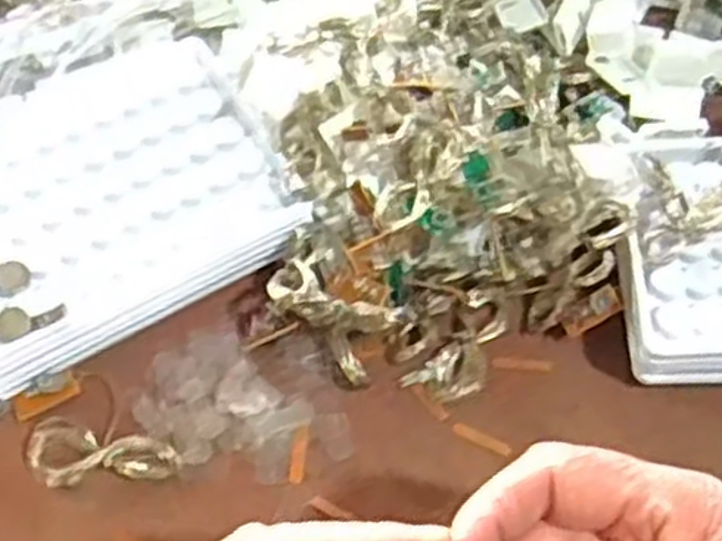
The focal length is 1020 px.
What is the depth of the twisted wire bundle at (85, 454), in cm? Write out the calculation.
Edges: (25, 447), (175, 476)
Real span ≈ 5.2 cm
Apparent span = √((175 − 25)² + (476 − 447)²) = 153 px
Distance = focal length × real span ÷ apparent span = 1020 × 5.2 ÷ 153 = 34.7 cm
